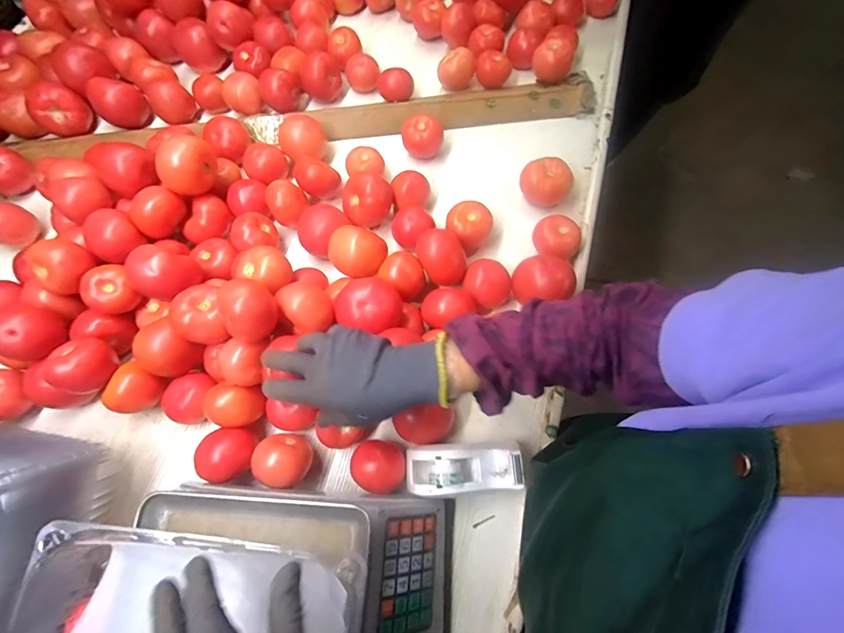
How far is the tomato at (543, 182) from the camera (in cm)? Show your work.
Edges: (519, 181), (573, 181)
Real size ≈ 8.8 cm
Size in pixels = 573 − 519 = 54 px
Focal length ≈ 360 px
Distance from the camera = focal length × real size ÷ size in pixels = 360 × 8.8 ÷ 54 = 58.7 cm
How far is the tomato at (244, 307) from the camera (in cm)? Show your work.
Edges: (247, 279), (247, 342)
Real size ≈ 7.3 cm
Size in pixels = 342 − 279 = 63 px
Distance from the camera = focal length × real size ÷ size in pixels = 360 × 7.3 ÷ 63 = 41.7 cm
